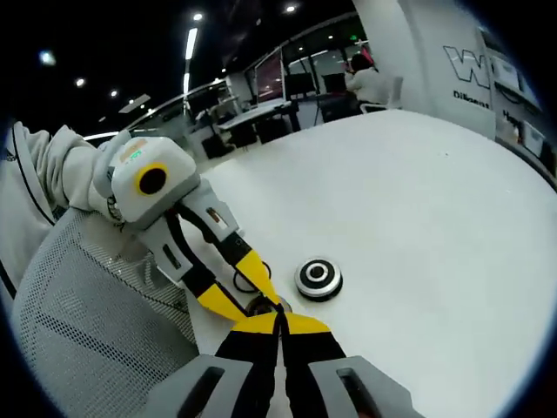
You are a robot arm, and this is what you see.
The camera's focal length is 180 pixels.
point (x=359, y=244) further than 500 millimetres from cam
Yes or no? No.
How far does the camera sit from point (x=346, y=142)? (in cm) Its depth is about 44 centimetres.
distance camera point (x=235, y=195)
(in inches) Approximately 14 inches.
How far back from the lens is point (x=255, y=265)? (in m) Close to 0.15 metres.
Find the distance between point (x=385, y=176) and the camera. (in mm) Estimated at 280 millimetres.
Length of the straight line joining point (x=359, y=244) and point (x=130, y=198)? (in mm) Estimated: 220 millimetres.
